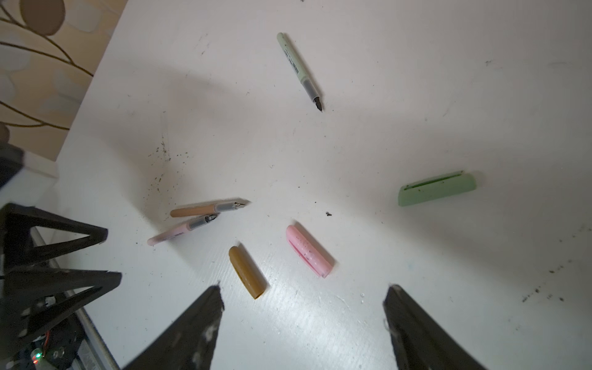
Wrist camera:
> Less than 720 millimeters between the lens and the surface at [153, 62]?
yes
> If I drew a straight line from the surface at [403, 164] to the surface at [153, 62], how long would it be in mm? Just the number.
455
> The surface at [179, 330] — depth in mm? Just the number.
72
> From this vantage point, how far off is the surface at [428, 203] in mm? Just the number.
182
